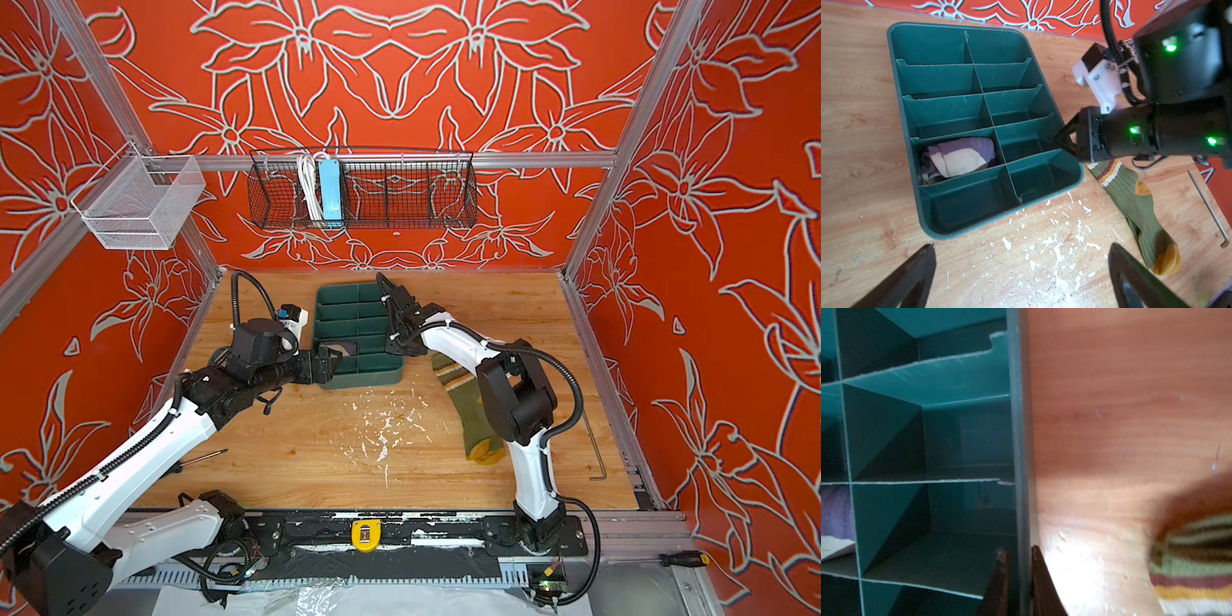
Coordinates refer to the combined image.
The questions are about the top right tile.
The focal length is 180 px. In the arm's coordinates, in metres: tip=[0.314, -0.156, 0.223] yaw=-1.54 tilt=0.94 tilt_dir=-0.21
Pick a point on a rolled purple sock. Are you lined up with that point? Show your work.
Rolled purple sock: at (960, 158)
Spot straight below the gripper: (974, 245)
Error right in the image ≈ -0.038 m
Error up in the image ≈ 0.103 m
Image right, in the arm's axes = (cos(yaw), sin(yaw)) = (cos(-1.54), sin(-1.54)) = (0.031, -1.000)
Image up, in the arm's axes = (-sin(yaw), cos(yaw)) = (1.000, 0.031)
Move = error right × image right + error up × image up = -0.038 × (0.031, -1.000) + 0.103 × (1.000, 0.031) = (0.102, 0.041) m
New position = tip + move = (0.314, -0.156) + (0.102, 0.041) = (0.416, -0.115) m
Length of the move = √(0.102² + 0.041²) = 0.110 m
Lined up (within 0.02 m)? 0.110 ≥ 0.02, so no
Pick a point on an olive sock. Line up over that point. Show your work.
Olive sock: at (1138, 202)
Spot straight below the gripper: (974, 245)
Error right in the image ≈ 0.346 m
Error up in the image ≈ 0.077 m
Image right, in the arm's axes = (cos(yaw), sin(yaw)) = (cos(-1.54), sin(-1.54)) = (0.031, -1.000)
Image up, in the arm's axes = (-sin(yaw), cos(yaw)) = (1.000, 0.031)
Move = error right × image right + error up × image up = 0.346 × (0.031, -1.000) + 0.077 × (1.000, 0.031) = (0.088, -0.344) m
New position = tip + move = (0.314, -0.156) + (0.088, -0.344) = (0.402, -0.500) m
Length of the move = √(0.088² + (-0.344)²) = 0.355 m
Already lined up (within 0.02 m)? 0.355 ≥ 0.02, so no
